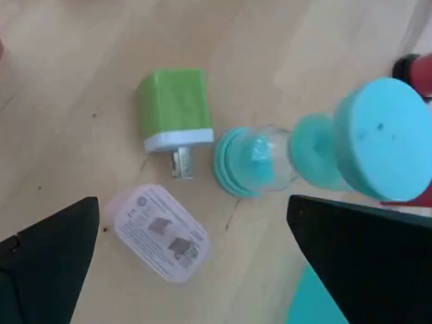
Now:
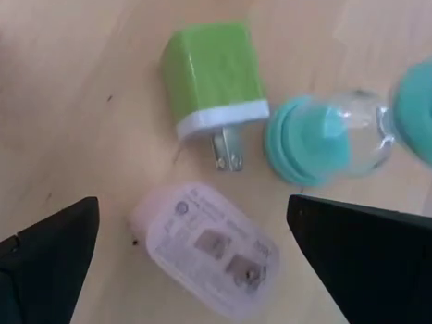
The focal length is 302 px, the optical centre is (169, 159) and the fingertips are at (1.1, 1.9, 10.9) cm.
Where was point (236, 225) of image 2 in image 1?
[179, 217]
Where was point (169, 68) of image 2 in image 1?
[142, 98]
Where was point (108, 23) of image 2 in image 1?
[98, 57]
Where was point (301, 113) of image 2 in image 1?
[239, 140]
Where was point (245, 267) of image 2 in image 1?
[183, 246]
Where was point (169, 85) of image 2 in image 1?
[141, 110]
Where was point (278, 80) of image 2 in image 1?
[226, 112]
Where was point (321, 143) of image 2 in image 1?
[252, 164]
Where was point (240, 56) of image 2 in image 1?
[195, 96]
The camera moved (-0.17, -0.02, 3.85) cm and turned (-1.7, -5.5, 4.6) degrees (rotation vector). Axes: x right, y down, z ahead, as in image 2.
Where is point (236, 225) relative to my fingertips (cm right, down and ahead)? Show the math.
In image 1: (179, 217)
Lens distortion: small
With the camera's turn undone = (179, 217) rotated by (1.7, 5.5, -4.6) degrees = (212, 206)
Parallax in x = 212 - 236 = -24 px
Pixels from centre = 212 - 169 = 43 px
Depth = (focal length × move right - pixels from centre × move ahead) / parallax = (302 × (-0.17) - 43 × 3.85) / (-24) = (-51.34 - 165.55) / (-24) = -216.89 / (-24) = 9.0 cm
Right of the camera = (x - centre x) × depth / focal length = (236 - 169) × 9.0 / 302 = 2.0 cm
Down from the camera = (y - centre y) × depth / focal length = (225 - 159) × 9.0 / 302 = 2.0 cm
Offset = (right, down, depth) - fingertips = (2.0, 2.0, 9.0) - (1.1, 1.9, 10.9) = (0.9, 0.1, -1.9) cm
Between the fingers? yes
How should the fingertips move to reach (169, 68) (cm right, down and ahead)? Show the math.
In image 1: (142, 98)
Lens distortion: small
With the camera's turn undone = (142, 98) rotated by (1.7, 5.5, -4.6) degrees = (166, 90)
Parallax in y = 90 - 68 = 22 px
Pixels from centre = 90 - 159 = -69 px
Depth = (focal length × move down - pixels from centre × move ahead) / parallax = (302 × (-0.02) - (-69) × 3.85) / 22 = (-6.04 - (-265.65)) / 22 = 259.61 / 22 = 11.8 cm
Right of the camera = (x - centre x) × depth / focal length = (169 - 169) × 11.8 / 302 = 0.0 cm
Down from the camera = (y - centre y) × depth / focal length = (68 - 159) × 11.8 / 302 = -3.6 cm
Offset = (right, down, depth) - fingertips = (0.0, -3.6, 11.8) - (1.1, 1.9, 10.9) = (-1.1, -5.5, 0.9) cm
Between the fingers? no
